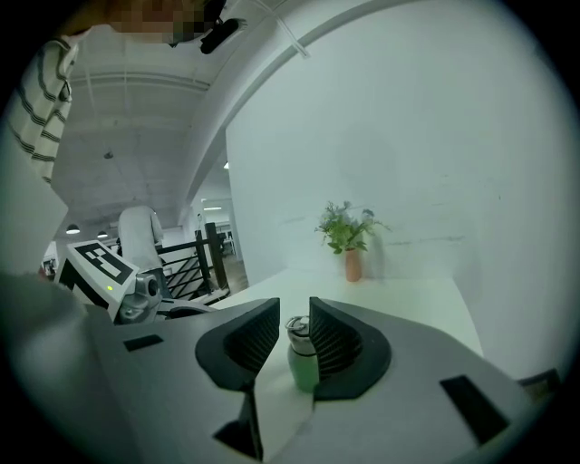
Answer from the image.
Can you measure point <280, 174> to point <323, 207> (centimeters)? Answer in JSON.
Answer: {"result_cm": 32.7}
Can you measure point <385, 193> to point <378, 167> (centimeters)? Answer in JSON.
Answer: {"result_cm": 9.9}
Can you measure point <363, 256> to point <182, 130> (centimeters)? Answer in JSON.
Answer: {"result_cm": 390.9}
Camera-to-point <182, 130> range (centimeters)? Answer in JSON.
Answer: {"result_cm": 211.5}
what depth is point <378, 167> at
I need it in centimeters. Answer in JSON.
Answer: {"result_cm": 41.6}
What distance separates point <385, 193> from the camera (centimeters)? Answer in JSON.
Answer: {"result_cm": 41.8}
What's the range from the camera to point <323, 207> (centimeters)? Answer in JSON.
Answer: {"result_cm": 59.7}
Find the depth of point <363, 256>. I need it in centimeters. Answer in JSON.
Answer: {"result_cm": 50.6}
